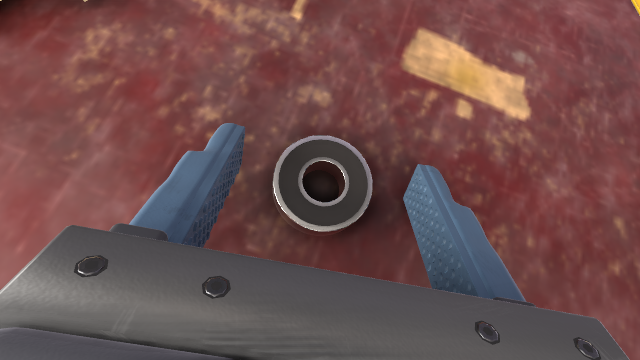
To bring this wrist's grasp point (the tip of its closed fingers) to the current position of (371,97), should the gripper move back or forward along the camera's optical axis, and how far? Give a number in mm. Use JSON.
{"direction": "forward", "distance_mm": 36}

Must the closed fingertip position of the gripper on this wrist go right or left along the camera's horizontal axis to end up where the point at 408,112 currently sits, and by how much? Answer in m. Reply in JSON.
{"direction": "right", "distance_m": 0.046}

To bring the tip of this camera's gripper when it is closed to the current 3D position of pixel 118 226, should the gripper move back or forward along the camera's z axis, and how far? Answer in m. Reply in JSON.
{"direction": "back", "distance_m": 0.076}

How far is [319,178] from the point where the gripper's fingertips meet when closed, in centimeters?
1.9

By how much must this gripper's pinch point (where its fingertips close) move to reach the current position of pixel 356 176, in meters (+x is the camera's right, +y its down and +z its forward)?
(0.013, 0.006, 0.006)

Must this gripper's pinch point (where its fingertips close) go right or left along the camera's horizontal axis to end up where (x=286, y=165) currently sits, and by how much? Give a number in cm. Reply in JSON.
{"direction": "left", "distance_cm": 2.0}

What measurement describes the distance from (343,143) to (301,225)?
1.77 inches

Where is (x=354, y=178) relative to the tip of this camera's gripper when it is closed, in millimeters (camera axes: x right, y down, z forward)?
(12, 7, 6)

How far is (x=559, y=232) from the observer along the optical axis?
181 millimetres

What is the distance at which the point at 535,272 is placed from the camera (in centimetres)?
17.2

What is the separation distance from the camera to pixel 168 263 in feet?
0.196

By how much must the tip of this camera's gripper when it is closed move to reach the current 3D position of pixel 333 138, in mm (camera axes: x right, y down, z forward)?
(3, -13, 10)

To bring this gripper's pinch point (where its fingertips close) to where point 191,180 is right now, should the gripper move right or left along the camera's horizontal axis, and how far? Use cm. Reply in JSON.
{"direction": "left", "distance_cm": 4.3}

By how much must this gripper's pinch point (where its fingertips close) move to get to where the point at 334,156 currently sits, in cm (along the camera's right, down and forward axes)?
(0.3, -0.4, 0.8)

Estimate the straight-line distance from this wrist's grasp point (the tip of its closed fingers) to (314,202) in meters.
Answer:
0.019

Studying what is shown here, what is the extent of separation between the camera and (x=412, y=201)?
14.6cm

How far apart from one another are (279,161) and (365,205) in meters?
0.045

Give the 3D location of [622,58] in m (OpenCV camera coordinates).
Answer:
(0.205, -0.082, 0.227)

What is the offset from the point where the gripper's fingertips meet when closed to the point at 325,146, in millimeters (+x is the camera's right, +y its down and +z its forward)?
(-1, -9, 9)

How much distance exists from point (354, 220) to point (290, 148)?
1.76 inches
